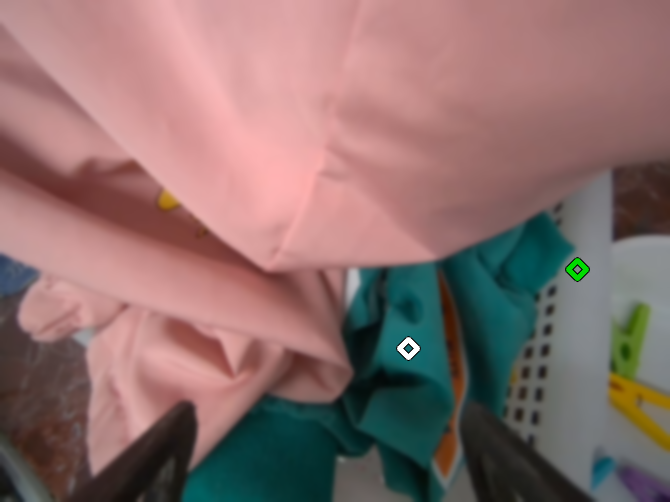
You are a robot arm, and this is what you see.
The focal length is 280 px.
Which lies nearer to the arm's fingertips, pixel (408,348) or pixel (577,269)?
Pixel (408,348).
